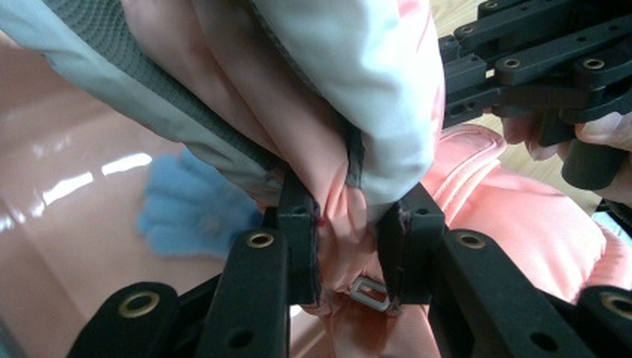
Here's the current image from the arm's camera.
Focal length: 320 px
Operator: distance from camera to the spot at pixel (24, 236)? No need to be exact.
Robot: 18 cm.
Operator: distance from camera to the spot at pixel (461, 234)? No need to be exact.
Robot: 7 cm.
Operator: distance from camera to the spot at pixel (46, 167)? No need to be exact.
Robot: 20 cm.
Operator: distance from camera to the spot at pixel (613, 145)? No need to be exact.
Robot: 15 cm.
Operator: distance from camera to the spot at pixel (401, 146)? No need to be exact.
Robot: 7 cm.
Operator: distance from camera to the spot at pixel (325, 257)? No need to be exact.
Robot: 10 cm.
